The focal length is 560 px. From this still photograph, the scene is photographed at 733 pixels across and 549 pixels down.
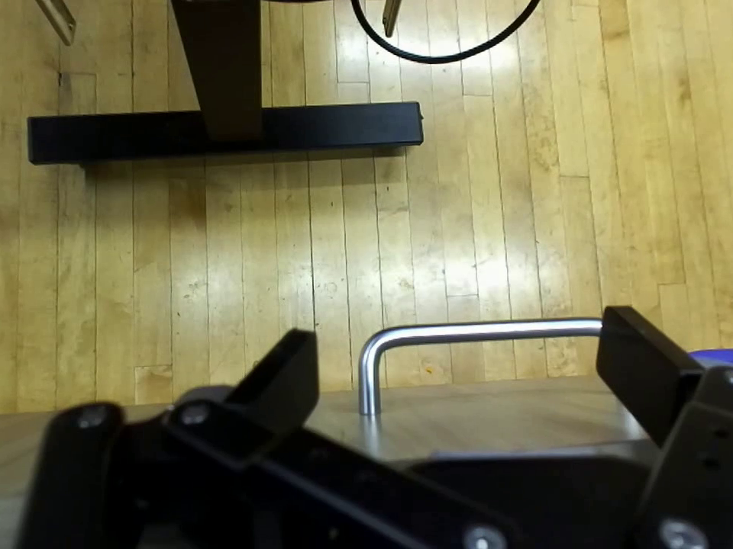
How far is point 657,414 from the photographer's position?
132 mm

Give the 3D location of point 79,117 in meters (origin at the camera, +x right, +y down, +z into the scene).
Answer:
(-0.439, -0.241, 0.832)

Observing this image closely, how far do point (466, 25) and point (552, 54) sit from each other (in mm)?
174

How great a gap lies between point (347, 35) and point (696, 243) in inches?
29.80

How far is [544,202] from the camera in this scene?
1.03 metres

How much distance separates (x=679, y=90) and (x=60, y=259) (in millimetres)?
1170

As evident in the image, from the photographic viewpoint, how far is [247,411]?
4.16 inches

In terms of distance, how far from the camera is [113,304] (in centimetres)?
87.8

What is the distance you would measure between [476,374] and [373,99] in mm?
515

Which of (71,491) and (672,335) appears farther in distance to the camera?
(672,335)

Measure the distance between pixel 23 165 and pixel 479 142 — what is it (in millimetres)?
774

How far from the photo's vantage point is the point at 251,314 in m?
0.91

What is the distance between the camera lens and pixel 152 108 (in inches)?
36.40

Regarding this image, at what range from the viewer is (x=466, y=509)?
0.245 ft

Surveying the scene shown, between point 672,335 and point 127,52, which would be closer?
point 127,52

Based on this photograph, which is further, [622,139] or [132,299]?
[622,139]

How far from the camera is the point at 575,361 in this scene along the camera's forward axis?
1001 mm

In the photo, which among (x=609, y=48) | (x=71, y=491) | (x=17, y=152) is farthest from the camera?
(x=609, y=48)

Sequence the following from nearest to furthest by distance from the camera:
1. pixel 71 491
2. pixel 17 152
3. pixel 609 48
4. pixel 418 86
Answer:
pixel 71 491
pixel 17 152
pixel 418 86
pixel 609 48

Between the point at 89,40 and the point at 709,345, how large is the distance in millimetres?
1226

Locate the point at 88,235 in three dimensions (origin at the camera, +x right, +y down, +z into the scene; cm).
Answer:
(-44.9, -6.4, 88.3)

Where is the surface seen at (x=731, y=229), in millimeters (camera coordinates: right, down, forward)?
(695, -87, 1092)

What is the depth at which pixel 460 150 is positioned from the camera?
3.314 ft
